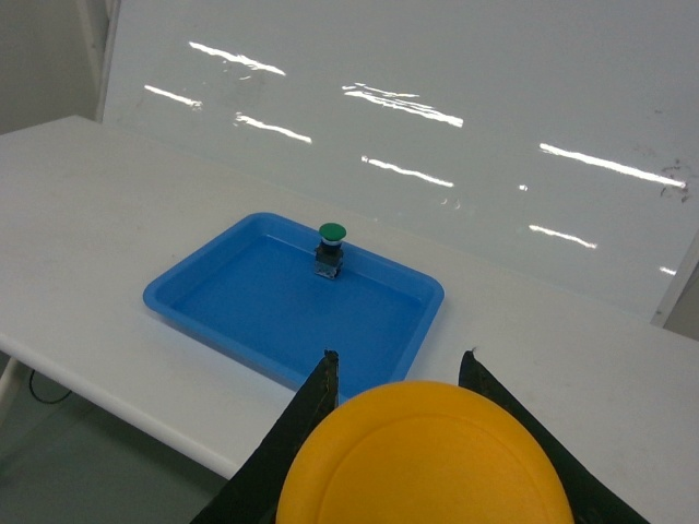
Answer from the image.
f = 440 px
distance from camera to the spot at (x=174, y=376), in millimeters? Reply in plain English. The camera sees the spot at (x=174, y=376) at a depth of 466 mm.
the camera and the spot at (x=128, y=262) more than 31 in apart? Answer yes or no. no
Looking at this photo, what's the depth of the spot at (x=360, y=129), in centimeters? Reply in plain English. The distance from the camera to the spot at (x=360, y=129) is 77 cm.
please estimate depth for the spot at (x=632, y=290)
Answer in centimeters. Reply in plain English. The spot at (x=632, y=290) appears at a camera distance of 69 cm.
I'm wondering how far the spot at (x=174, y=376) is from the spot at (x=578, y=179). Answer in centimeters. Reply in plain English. The 3D distance between the spot at (x=578, y=179) and the spot at (x=174, y=376) comes to 64 cm.
